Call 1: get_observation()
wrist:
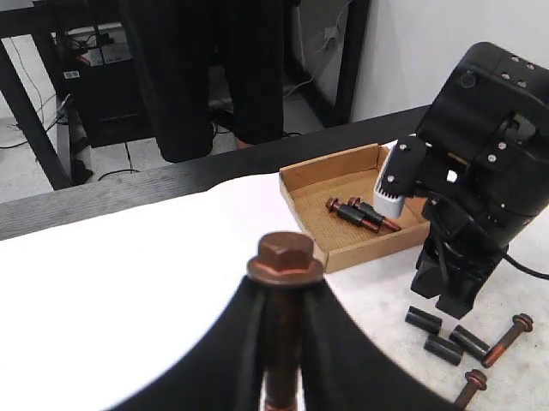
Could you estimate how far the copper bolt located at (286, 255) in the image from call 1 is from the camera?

That's 101 mm.

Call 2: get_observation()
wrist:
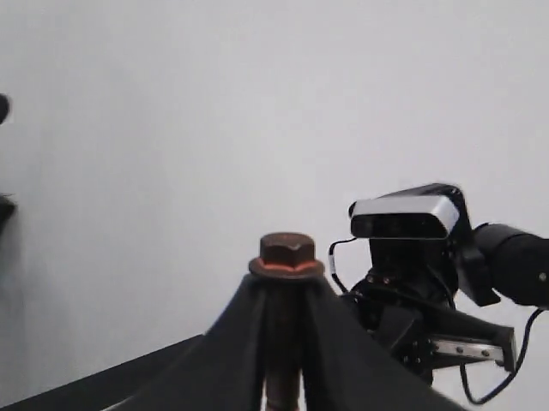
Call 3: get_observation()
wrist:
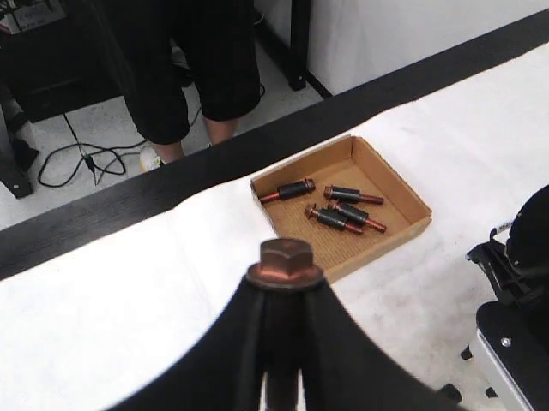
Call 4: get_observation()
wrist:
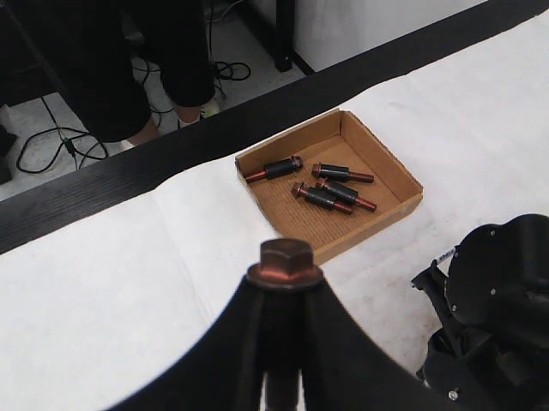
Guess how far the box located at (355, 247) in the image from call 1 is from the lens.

The camera is 468 mm from the box located at (355, 247) in the image from call 1.

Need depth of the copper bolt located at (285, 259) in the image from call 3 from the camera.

The depth is 104 mm.

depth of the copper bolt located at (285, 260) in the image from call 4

I'd estimate 104 mm.

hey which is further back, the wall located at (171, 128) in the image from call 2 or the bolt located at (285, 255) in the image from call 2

It's the wall.

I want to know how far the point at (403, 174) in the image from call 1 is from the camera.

327 mm or so.

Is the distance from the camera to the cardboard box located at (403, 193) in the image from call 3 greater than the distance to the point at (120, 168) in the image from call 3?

No

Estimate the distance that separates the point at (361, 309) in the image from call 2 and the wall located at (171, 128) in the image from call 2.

I'd say 766 mm.

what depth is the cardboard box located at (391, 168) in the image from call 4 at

491 mm.

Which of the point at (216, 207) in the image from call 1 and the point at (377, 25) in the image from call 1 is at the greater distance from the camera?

The point at (377, 25) in the image from call 1 is further.

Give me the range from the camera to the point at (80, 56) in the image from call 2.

1117 mm.

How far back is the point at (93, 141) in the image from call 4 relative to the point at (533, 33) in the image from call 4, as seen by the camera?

It's 814 mm deeper.

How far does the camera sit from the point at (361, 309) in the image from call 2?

About 311 mm.

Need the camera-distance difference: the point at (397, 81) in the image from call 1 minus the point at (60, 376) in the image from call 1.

963 mm behind.

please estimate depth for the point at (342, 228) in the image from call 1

Around 537 mm.

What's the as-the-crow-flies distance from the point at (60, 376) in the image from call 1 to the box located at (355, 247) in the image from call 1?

My estimate is 320 mm.

